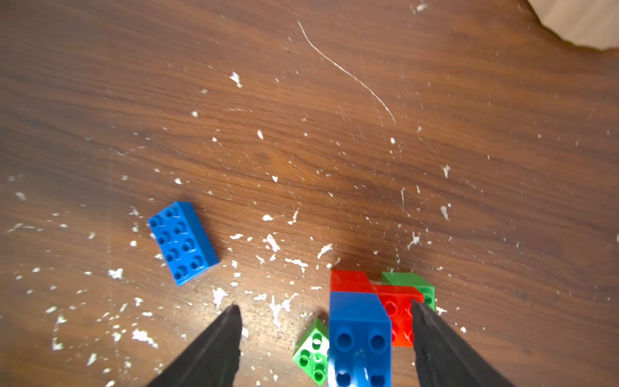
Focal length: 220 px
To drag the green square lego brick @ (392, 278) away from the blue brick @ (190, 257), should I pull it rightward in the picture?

yes

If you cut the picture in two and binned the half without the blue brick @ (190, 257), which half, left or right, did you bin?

right

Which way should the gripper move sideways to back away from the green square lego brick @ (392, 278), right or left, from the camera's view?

left

